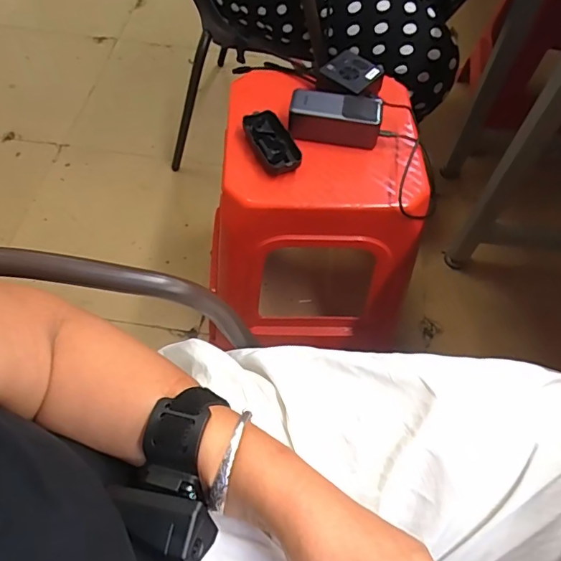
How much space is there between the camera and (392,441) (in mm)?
355

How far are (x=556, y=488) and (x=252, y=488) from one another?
0.695ft

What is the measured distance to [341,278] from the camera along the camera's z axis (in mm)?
1108

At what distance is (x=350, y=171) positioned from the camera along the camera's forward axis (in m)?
0.684

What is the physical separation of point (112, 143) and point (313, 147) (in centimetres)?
97.0

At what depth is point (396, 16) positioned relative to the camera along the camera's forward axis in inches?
33.81

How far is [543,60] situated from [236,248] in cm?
93.7

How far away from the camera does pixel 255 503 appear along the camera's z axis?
0.875 ft

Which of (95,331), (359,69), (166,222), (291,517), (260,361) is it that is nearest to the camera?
(291,517)

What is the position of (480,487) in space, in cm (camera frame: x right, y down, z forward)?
(13.9, 14.4, 33.0)

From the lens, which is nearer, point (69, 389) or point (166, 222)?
point (69, 389)

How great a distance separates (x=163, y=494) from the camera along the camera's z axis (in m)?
0.278

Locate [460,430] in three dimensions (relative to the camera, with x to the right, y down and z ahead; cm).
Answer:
(13.0, 10.8, 34.2)

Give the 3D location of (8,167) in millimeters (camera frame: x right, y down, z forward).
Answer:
(-783, -325, 1363)

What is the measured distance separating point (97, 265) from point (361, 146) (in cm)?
45.2

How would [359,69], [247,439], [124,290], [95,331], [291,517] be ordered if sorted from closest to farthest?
[291,517] → [247,439] → [95,331] → [124,290] → [359,69]

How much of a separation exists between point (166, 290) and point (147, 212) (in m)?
0.948

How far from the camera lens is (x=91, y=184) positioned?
4.393 feet

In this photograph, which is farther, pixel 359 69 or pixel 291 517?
pixel 359 69

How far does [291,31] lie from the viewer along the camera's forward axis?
95.9 centimetres

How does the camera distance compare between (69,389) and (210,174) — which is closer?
(69,389)

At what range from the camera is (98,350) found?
310 millimetres

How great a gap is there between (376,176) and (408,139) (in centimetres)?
9.2
